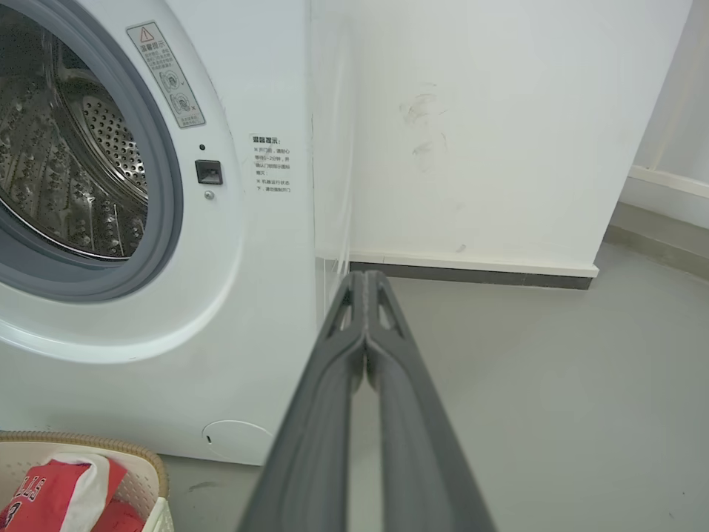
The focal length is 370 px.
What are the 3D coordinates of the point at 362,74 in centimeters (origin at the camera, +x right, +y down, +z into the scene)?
(1.8, -42.8, 80.9)

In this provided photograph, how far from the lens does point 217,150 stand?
32.7 centimetres

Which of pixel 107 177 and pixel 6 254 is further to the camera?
pixel 107 177

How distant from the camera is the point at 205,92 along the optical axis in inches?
11.88

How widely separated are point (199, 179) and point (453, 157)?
70.3cm

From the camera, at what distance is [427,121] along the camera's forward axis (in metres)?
0.86

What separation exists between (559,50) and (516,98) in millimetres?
123

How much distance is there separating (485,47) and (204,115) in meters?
0.70

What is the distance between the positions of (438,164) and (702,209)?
1119mm

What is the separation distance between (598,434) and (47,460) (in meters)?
0.86

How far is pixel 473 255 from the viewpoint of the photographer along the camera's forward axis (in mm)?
1022

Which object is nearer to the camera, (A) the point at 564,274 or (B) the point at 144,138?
(B) the point at 144,138

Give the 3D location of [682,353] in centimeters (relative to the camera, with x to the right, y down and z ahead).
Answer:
(76.6, 20.4, 82.0)

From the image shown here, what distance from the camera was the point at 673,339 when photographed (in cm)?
85.8

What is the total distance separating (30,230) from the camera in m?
0.49

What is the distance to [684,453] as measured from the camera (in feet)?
2.00

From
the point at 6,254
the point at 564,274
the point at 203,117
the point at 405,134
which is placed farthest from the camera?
the point at 564,274

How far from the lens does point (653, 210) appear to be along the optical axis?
4.550 feet

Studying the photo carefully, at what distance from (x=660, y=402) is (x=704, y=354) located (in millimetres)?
249

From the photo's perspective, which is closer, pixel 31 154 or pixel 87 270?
pixel 87 270

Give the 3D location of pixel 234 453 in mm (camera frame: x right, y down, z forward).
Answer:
(-181, 283, 551)

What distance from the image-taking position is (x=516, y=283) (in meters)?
1.04

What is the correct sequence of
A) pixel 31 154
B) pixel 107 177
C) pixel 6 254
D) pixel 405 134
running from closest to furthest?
pixel 6 254, pixel 31 154, pixel 107 177, pixel 405 134
